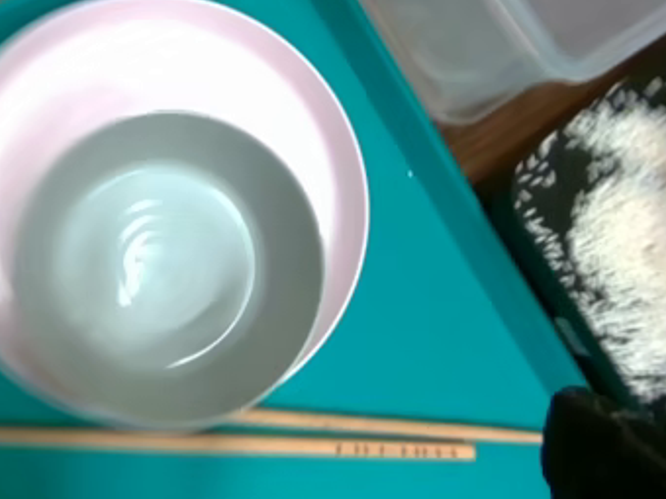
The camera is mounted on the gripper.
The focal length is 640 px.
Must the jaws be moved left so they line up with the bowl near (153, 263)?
Yes
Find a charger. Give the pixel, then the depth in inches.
I can't see the charger here.
